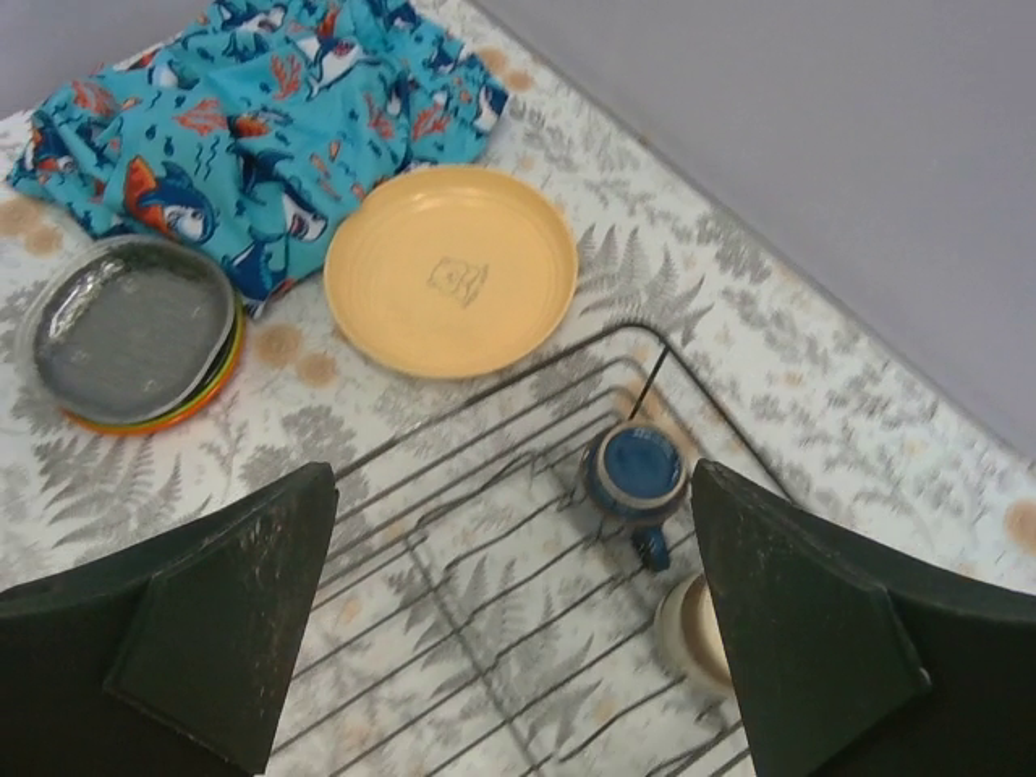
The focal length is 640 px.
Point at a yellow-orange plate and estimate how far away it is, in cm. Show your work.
Pixel: (450, 271)
Opposite edges: (324, 272), (577, 272)
Span in the image = 577 − 324 = 253 px
Physical span ≈ 19.9 cm
Distance = focal length × physical span ÷ span in the image = 640 × 19.9 ÷ 253 = 50.3 cm
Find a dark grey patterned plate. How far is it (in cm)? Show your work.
Pixel: (127, 331)
Opposite edges: (77, 413), (176, 244)
Span in the image = √((176 − 77)² + (413 − 244)²) = 196 px
Physical span ≈ 14.3 cm
Distance = focal length × physical span ÷ span in the image = 640 × 14.3 ÷ 196 = 46.7 cm
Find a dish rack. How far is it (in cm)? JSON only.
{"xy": [479, 640], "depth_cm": 41.8}
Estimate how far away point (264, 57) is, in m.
0.565
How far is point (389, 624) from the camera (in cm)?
42.2
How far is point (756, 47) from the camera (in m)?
0.452
